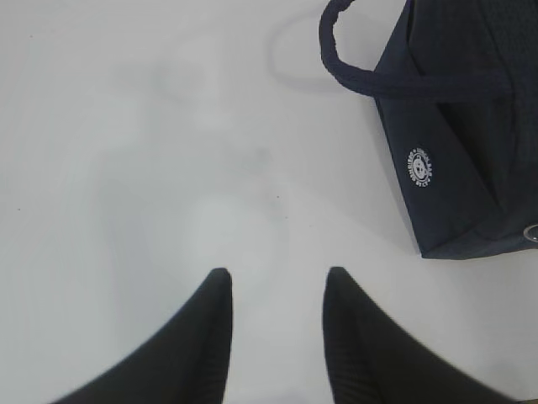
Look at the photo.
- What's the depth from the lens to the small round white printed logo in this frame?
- I'd say 36.3 cm.
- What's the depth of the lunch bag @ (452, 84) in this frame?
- I'd say 24.8 cm.
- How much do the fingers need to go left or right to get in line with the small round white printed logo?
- 12.7 cm to the right or so.
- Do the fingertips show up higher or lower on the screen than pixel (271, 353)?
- The fingertips are higher in the frame.
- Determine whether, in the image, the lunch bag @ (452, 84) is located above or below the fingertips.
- In the image, the lunch bag @ (452, 84) is above the fingertips.
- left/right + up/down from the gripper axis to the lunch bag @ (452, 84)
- You'd move 10.6 cm to the right and 4.1 cm up.
